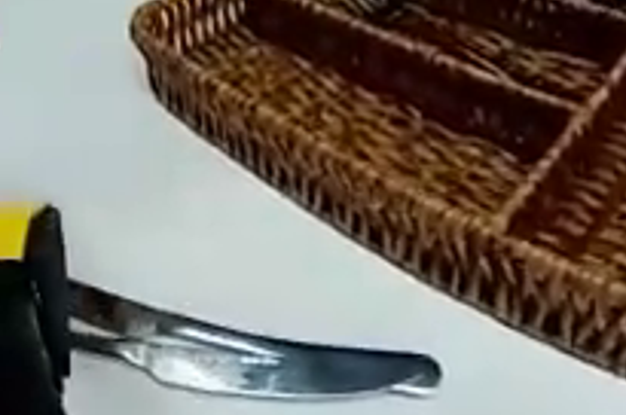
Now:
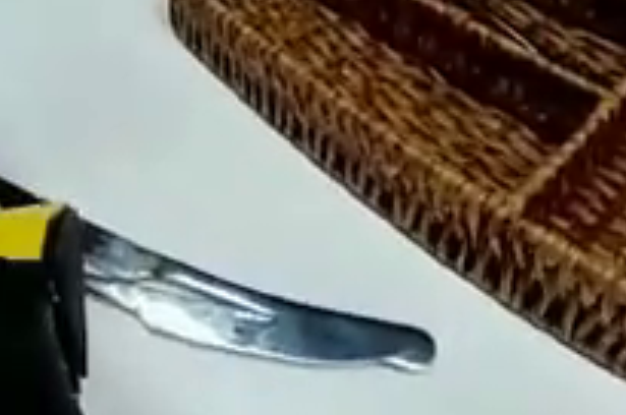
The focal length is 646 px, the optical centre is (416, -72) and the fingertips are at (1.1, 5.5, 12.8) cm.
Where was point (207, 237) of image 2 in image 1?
[208, 291]
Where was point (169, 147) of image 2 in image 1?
[162, 208]
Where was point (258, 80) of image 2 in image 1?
[239, 134]
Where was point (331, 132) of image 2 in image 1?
[316, 176]
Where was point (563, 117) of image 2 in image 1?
[539, 136]
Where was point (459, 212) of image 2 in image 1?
[446, 237]
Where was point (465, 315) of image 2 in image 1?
[465, 336]
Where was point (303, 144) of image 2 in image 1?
[291, 191]
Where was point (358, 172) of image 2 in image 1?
[345, 211]
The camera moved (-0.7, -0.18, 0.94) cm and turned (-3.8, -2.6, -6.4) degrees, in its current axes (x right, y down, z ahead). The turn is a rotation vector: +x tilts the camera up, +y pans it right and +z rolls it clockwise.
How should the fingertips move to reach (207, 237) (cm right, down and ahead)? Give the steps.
Same point in image 1: (208, 291)
Lens distortion: too large to triangulate
Depth by eye ≈ 24.0 cm
Right of the camera ≈ -8.9 cm
Down from the camera ≈ 13.1 cm
Offset = (right, down, depth) − fingertips = (-8.9, 13.1, 24.0) − (1.1, 5.5, 12.8) = (-10.0, 7.6, 11.2) cm
If I closed now, would that point be between the fingertips? no
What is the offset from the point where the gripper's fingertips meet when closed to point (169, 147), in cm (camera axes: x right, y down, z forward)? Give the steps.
Same point in image 1: (162, 208)
Lens distortion: too large to triangulate
Depth by eye ≈ 28.6 cm
Right of the camera ≈ -12.1 cm
Down from the camera ≈ 10.8 cm
Offset = (right, down, depth) − fingertips = (-12.1, 10.8, 28.6) − (1.1, 5.5, 12.8) = (-13.2, 5.3, 15.8) cm
If I closed now, would that point be between the fingertips? no
